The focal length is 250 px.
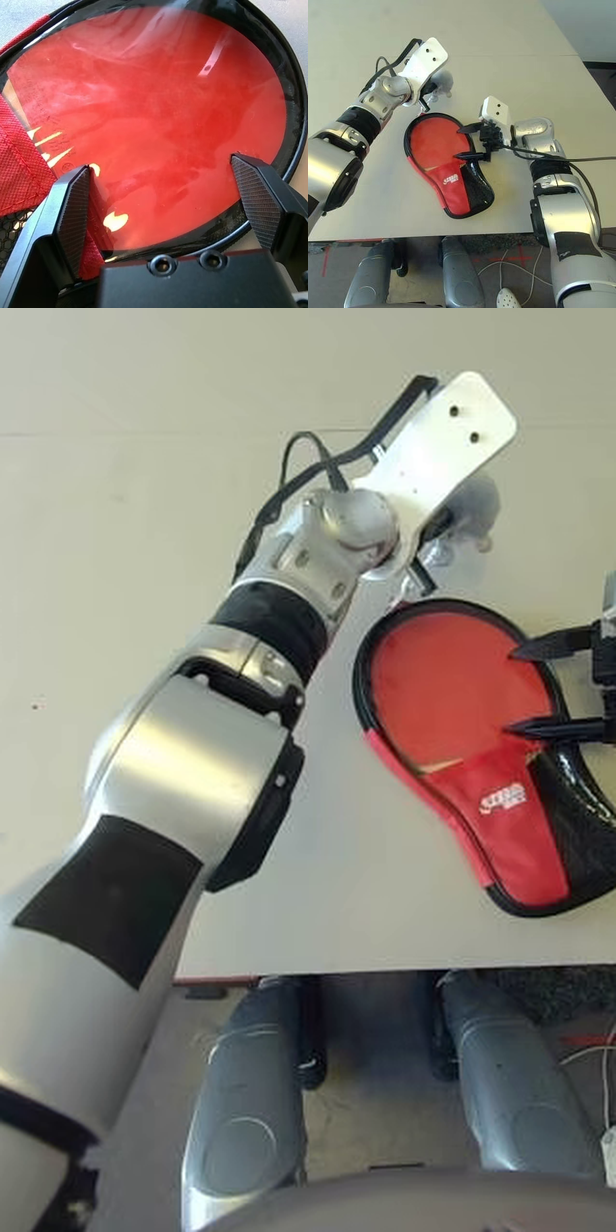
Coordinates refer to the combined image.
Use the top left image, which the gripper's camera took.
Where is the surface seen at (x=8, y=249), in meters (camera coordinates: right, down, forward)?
(-0.071, 0.046, 0.124)

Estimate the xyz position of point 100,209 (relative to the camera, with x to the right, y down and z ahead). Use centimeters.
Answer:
(-2.6, 2.7, 12.4)

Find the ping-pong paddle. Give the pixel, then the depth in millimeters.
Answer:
(153, 122), 137 millimeters

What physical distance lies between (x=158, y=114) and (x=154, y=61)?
36mm

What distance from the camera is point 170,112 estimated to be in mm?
140

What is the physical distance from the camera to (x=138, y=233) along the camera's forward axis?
121mm

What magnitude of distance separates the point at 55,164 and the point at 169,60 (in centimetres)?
8.8

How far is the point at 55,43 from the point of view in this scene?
15.7 cm

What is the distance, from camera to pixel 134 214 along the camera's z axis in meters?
0.122

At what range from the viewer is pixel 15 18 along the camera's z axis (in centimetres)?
18.6

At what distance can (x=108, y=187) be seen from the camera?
0.125 meters

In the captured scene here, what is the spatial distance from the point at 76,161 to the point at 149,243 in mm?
54

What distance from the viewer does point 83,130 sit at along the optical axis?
133 millimetres

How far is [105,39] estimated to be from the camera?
156 mm

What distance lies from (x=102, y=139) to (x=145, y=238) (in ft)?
0.177
